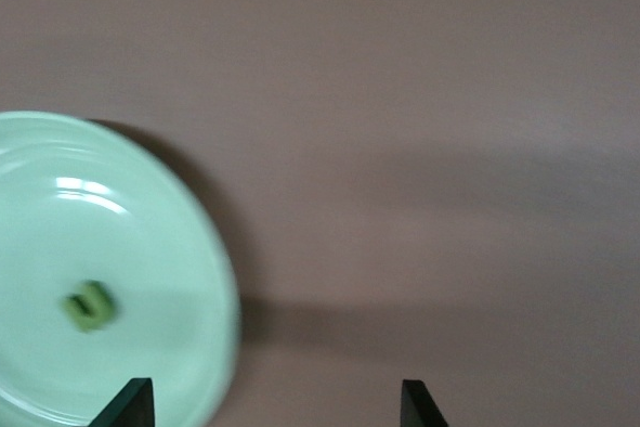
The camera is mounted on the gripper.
(1) What lateral offset do the fingertips have to make up to be aligned with the small green letter at (89, 306)? Tell me briefly.
Solution: Probably 10.8cm left.
(2) The small green letter at (89, 306) — depth? Tell me briefly.
Solution: Approximately 23.0cm.
